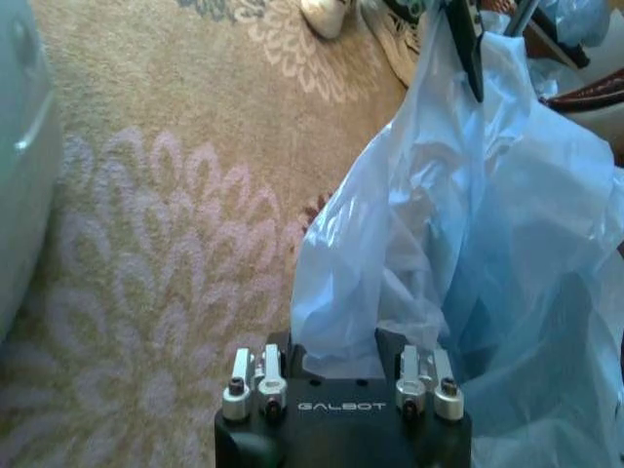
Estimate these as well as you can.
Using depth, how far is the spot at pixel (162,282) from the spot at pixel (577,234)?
41.7 cm.
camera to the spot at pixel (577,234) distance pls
22.0 cm.
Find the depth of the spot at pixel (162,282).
39.7 cm.
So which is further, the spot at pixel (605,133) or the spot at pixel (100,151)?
The spot at pixel (605,133).
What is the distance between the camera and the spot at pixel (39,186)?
28.5 cm.
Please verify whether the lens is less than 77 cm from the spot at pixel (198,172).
Yep.
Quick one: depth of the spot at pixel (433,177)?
22.3 cm.
